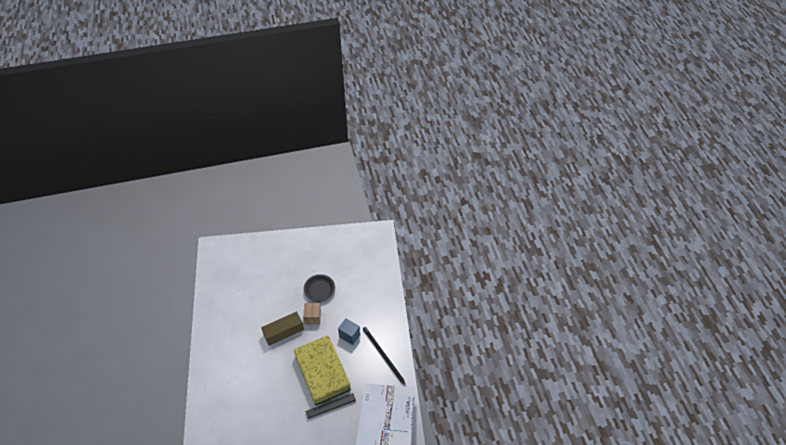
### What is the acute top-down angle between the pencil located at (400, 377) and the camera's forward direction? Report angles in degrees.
34

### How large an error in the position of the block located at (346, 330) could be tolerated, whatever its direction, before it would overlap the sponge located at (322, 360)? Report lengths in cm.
1.9

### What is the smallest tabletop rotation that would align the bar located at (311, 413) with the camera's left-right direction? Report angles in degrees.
22

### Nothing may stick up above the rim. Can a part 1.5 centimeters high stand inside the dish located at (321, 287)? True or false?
False

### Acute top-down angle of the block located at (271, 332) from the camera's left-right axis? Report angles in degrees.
28

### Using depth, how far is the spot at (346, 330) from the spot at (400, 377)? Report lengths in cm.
12.3

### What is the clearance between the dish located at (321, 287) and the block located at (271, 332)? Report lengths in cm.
3.8

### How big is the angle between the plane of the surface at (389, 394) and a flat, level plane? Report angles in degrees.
21

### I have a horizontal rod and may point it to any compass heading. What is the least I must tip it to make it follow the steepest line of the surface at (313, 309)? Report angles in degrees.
0

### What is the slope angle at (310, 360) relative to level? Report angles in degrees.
0

